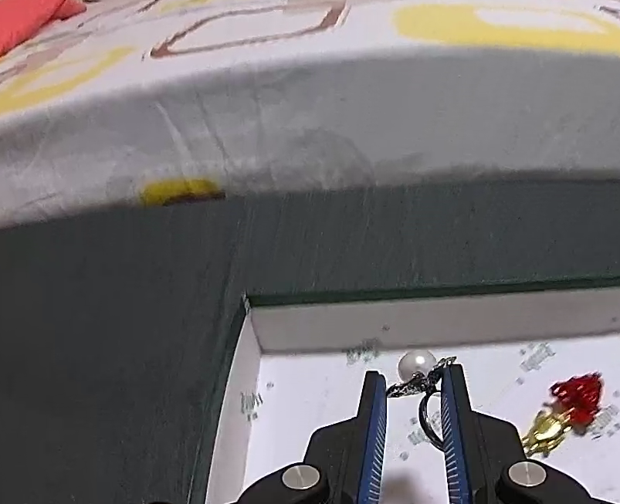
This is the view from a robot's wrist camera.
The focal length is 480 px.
What's the range from the camera to the spot at (74, 49) (cm)?
Answer:
around 65.3 centimeters
how far away is the spot at (42, 469) from the camera in this shot
(in cm)
Answer:
around 18.4 centimeters
Quick check: how far is the spot at (498, 113) from the spot at (550, 139) (cm)?
Answer:
around 4.8 centimeters
